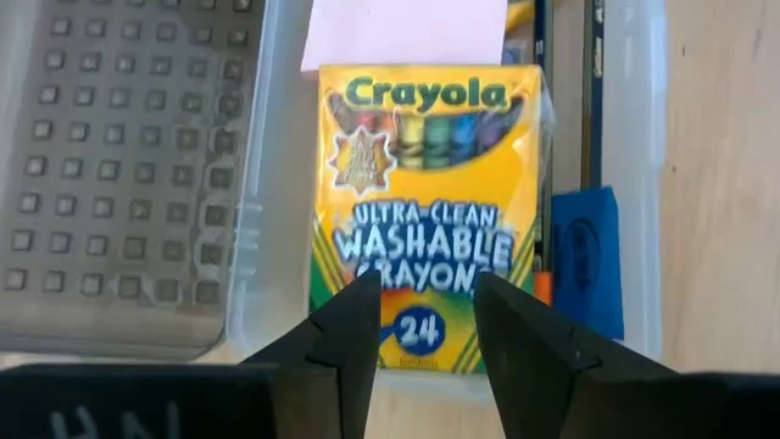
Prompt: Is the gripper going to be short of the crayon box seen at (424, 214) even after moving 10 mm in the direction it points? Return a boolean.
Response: True

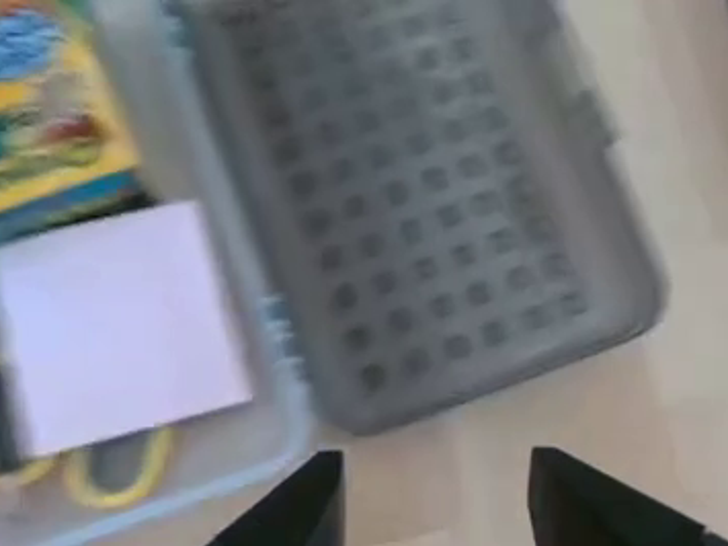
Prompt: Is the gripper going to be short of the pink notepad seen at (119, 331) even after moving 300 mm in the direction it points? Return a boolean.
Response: False

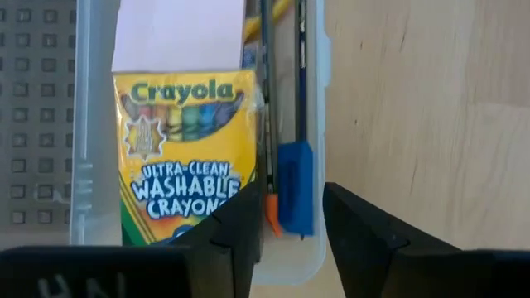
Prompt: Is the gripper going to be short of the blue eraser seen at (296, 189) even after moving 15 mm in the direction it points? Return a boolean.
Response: True

